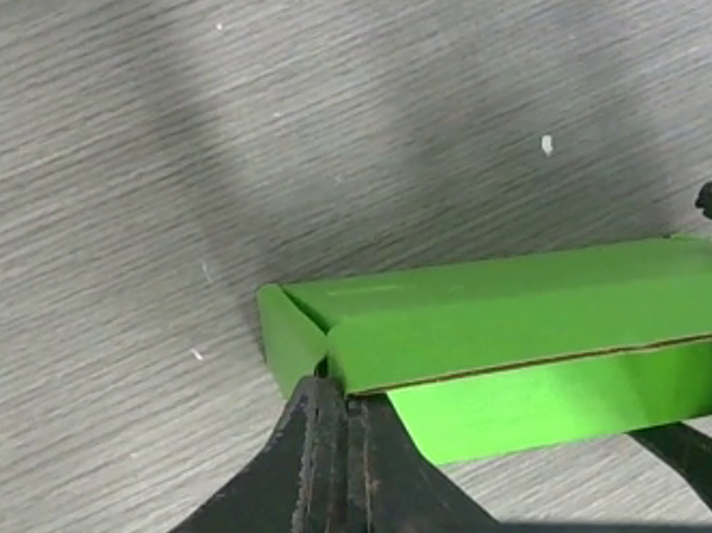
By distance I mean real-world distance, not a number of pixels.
pixel (454, 166)–pixel (115, 400) distance = 112 millimetres.
3D distance between pixel (280, 478) and pixel (112, 280) = 134 millimetres.
estimated depth of pixel (112, 280) = 218 millimetres.
pixel (115, 400) observed depth = 224 millimetres.
measured depth of pixel (454, 166) = 235 millimetres.
